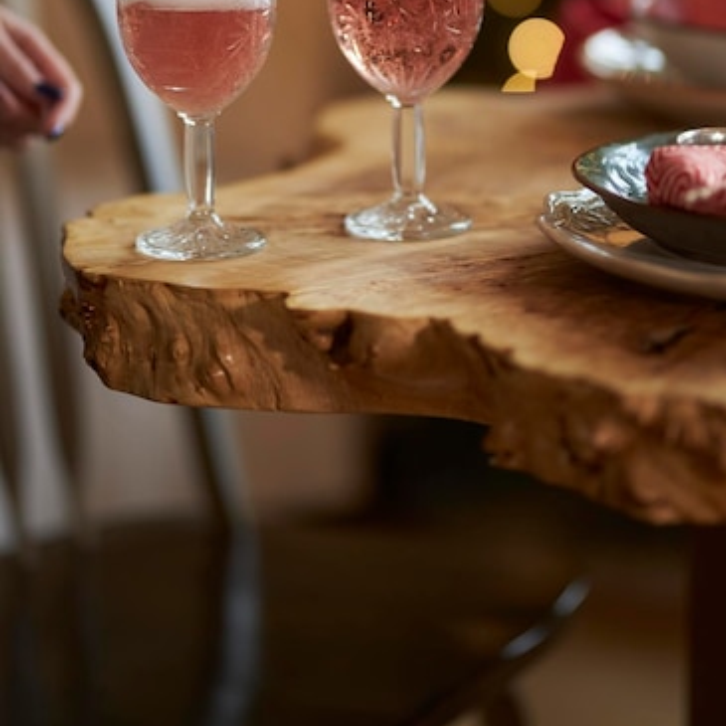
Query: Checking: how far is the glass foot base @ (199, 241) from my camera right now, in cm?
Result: 131.7 cm.
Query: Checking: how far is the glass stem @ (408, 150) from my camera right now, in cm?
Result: 156.4 cm.
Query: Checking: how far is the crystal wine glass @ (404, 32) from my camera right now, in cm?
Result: 132.7 cm.
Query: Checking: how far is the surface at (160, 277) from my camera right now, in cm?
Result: 126.1 cm.
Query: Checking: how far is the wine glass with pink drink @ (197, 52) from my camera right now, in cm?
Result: 129.3 cm.
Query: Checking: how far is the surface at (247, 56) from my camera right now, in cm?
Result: 131.1 cm.
